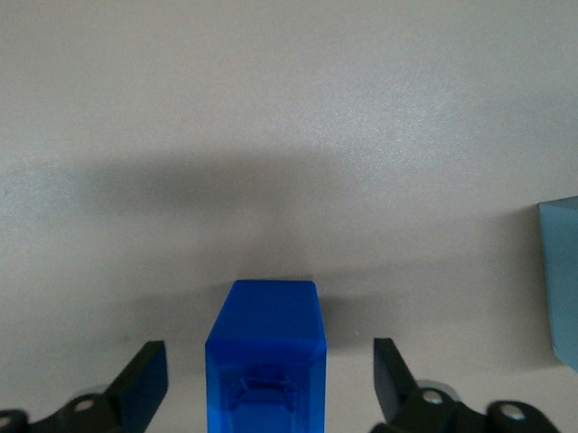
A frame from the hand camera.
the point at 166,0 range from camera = 18 cm.
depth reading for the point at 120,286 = 20 cm.
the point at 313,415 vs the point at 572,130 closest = The point at 313,415.
